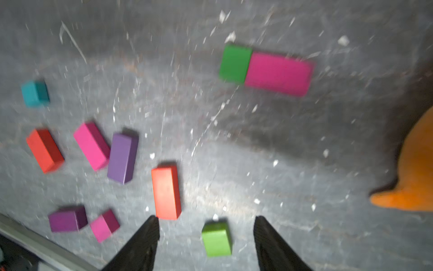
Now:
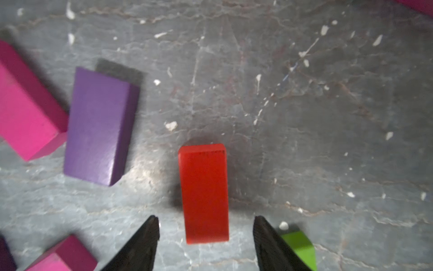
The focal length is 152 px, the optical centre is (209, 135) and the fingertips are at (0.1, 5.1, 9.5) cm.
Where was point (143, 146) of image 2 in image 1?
[140, 165]
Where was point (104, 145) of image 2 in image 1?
[123, 166]
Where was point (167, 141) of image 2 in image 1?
[150, 163]
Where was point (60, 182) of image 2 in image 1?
[106, 182]
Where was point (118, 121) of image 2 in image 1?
[127, 155]
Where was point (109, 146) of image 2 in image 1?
[124, 166]
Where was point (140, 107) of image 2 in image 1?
[139, 147]
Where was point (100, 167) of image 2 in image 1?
[120, 175]
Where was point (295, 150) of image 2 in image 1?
[216, 170]
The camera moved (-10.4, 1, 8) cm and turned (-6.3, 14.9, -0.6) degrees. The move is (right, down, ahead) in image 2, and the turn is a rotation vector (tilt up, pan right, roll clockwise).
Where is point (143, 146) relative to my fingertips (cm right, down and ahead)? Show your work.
In image 1: (140, 165)
Lens distortion: small
Without the rotation = (140, 165) rotated by (6.3, -14.9, 0.6) degrees = (86, 150)
Shift in x = 86 - 143 = -57 px
Pixels from centre = 86 - 209 = -123 px
Depth = (focal length * move right - pixels from centre * move ahead) / shift = (152 * (-10.4) - (-123) * 8) / (-57) = (-1580.8 - (-984)) / (-57) = -596.8 / (-57) = 10.5 cm
Right of the camera = (x - centre x) * depth / focal length = (143 - 209) * 10.5 / 152 = -4.6 cm
Down from the camera = (y - centre y) * depth / focal length = (146 - 135) * 10.5 / 152 = 0.8 cm
From the fingertips = (right, down, depth) - fingertips = (-4.6, 0.8, 10.5) - (0.1, 5.1, 9.5) = (-4.7, -4.3, 1.0) cm
If I closed now, would that point be between the fingertips? no
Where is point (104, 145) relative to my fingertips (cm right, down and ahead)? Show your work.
In image 1: (123, 166)
Lens distortion: small
Without the rotation = (123, 166) rotated by (6.3, -14.9, 0.6) degrees = (62, 152)
Shift in x = 62 - 104 = -42 px
Pixels from centre = 62 - 209 = -147 px
Depth = (focal length * move right - pixels from centre * move ahead) / shift = (152 * (-10.4) - (-147) * 8) / (-42) = (-1580.8 - (-1176)) / (-42) = -404.8 / (-42) = 9.6 cm
Right of the camera = (x - centre x) * depth / focal length = (104 - 209) * 9.6 / 152 = -6.6 cm
Down from the camera = (y - centre y) * depth / focal length = (145 - 135) * 9.6 / 152 = 0.6 cm
From the fingertips = (right, down, depth) - fingertips = (-6.6, 0.6, 9.6) - (0.1, 5.1, 9.5) = (-6.7, -4.5, 0.1) cm
If I closed now, would that point be between the fingertips? no
